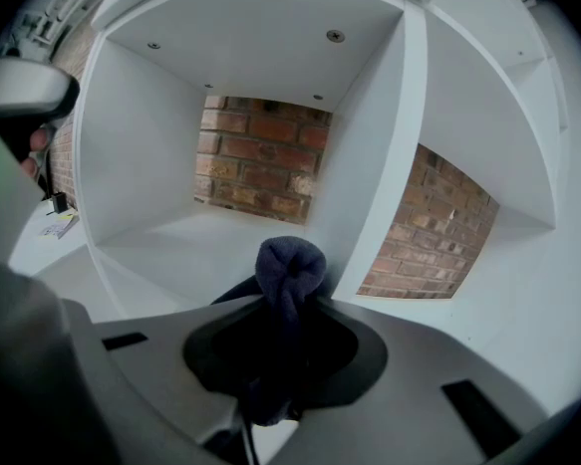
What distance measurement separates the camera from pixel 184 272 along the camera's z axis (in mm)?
140

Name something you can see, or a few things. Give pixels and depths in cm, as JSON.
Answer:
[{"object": "white divider panel", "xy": [373, 168], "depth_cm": 7.1}, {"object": "cloth", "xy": [291, 266], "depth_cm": 9.9}, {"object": "shelf board", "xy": [172, 245], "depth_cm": 16.6}]

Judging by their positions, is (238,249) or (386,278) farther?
(386,278)

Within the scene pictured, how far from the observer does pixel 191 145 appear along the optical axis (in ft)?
0.77

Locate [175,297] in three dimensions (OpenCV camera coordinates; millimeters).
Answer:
(-103, 60, 113)

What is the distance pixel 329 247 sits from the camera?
131 millimetres

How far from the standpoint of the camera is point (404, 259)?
0.43 m

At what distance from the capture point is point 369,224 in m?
0.07

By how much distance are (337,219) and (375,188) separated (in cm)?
5.7

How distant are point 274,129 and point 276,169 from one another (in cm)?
9.5

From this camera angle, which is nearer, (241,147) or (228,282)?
(228,282)

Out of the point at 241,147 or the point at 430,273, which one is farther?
the point at 430,273

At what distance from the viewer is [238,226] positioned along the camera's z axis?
255 millimetres

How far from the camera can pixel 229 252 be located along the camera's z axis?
189 millimetres

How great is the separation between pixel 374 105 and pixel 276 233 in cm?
22.4

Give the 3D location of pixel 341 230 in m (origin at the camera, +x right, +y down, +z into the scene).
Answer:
(0.041, -0.001, 0.117)

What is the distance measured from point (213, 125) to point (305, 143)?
23.6 centimetres

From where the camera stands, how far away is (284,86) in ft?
0.52
